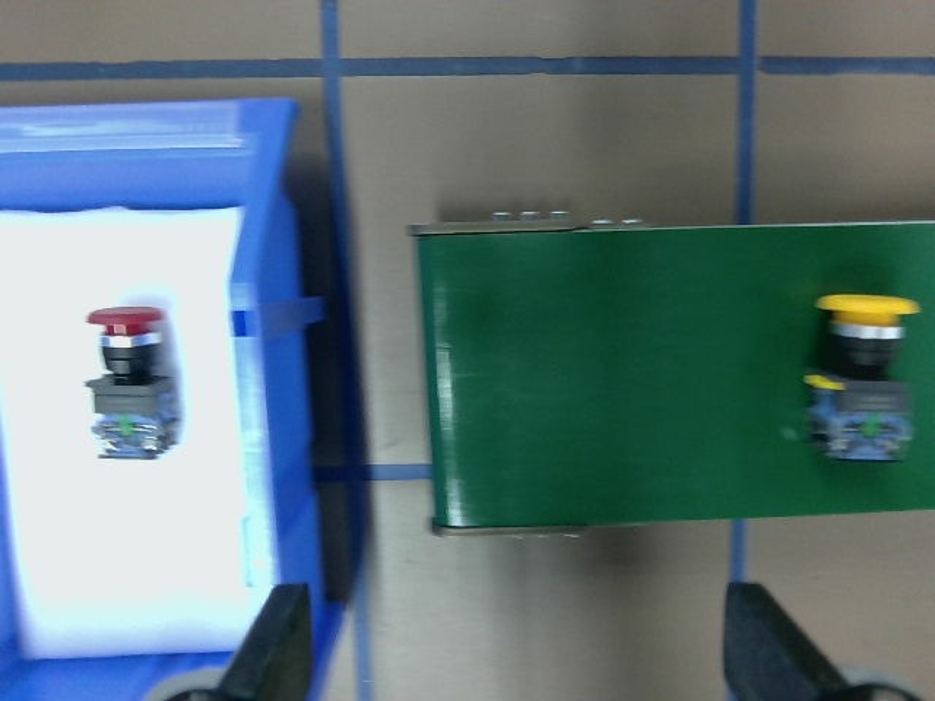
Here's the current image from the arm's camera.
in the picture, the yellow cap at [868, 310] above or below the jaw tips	above
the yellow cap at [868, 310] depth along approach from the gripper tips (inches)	7
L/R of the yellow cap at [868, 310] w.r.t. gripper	right
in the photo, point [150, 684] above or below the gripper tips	below
